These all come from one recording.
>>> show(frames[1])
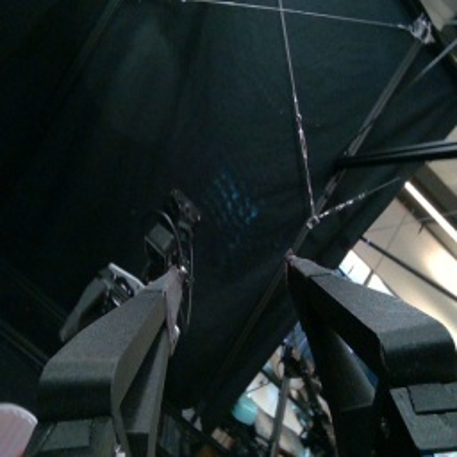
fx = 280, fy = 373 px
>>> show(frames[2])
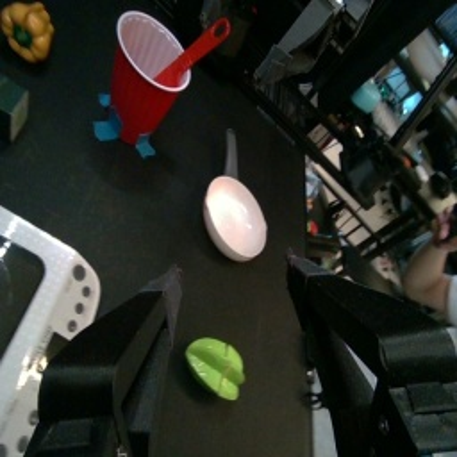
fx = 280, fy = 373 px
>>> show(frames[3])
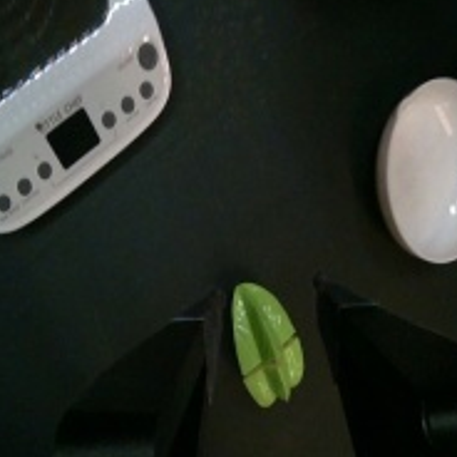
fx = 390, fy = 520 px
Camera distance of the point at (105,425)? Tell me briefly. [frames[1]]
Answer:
0.068m or so.
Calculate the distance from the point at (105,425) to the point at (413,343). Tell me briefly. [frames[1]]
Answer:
Estimated: 0.081m.
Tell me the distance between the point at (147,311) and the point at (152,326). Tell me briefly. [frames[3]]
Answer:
Looks like 0.010m.
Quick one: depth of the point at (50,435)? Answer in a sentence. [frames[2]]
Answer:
It's about 0.068m away.
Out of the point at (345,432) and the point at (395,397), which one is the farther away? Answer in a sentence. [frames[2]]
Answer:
The point at (345,432) is farther.
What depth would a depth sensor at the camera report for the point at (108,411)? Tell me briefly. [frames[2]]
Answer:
About 0.069m from the camera.
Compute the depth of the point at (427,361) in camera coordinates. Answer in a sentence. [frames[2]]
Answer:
The depth is 0.072m.
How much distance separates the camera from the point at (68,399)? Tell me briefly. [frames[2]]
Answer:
Estimated at 0.069m.
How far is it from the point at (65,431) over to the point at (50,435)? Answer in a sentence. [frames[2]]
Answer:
They're about 0.004m apart.
